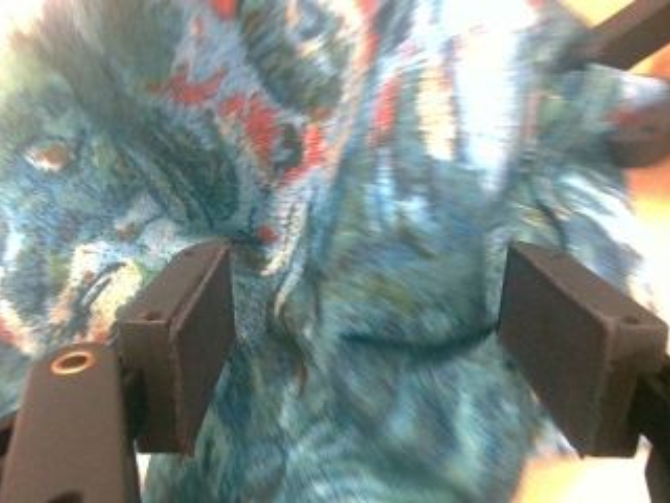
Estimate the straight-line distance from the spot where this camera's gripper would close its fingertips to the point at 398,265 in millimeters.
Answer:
10

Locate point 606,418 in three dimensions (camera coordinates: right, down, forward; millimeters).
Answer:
(41, 25, 68)

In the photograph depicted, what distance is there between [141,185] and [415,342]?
8.9cm

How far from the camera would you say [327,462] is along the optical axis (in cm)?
10.0

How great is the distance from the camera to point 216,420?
99mm

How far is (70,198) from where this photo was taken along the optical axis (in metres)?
0.130

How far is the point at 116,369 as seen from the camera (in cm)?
6.4

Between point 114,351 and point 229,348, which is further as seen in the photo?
point 229,348

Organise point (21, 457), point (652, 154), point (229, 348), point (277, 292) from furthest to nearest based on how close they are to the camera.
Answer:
point (652, 154), point (277, 292), point (229, 348), point (21, 457)

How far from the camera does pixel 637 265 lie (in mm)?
133

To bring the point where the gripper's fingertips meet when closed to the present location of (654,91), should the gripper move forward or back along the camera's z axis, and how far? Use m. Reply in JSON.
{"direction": "forward", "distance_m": 0.043}

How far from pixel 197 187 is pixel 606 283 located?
4.02 inches

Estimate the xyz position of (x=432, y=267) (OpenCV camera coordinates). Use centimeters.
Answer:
(2.4, 0.4, 11.4)

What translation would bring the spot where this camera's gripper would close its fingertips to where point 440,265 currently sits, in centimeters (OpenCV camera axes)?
(1.9, -0.4, 0.0)

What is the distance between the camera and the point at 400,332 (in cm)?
11.2

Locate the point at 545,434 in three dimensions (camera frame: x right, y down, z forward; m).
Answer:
(0.047, 0.041, 0.103)

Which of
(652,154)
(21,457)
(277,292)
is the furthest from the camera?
(652,154)

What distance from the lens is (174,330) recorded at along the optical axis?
0.226 ft

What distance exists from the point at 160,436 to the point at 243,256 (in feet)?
0.201

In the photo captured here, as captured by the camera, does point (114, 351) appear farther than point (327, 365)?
No

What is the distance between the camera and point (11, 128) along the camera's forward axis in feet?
0.445

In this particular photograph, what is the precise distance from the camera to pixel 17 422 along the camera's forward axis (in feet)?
0.177

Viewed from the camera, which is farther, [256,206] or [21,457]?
[256,206]

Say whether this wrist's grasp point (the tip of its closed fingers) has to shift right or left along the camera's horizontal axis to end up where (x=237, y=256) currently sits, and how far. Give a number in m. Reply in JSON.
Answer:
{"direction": "left", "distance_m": 0.034}

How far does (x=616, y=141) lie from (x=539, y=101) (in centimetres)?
2.8
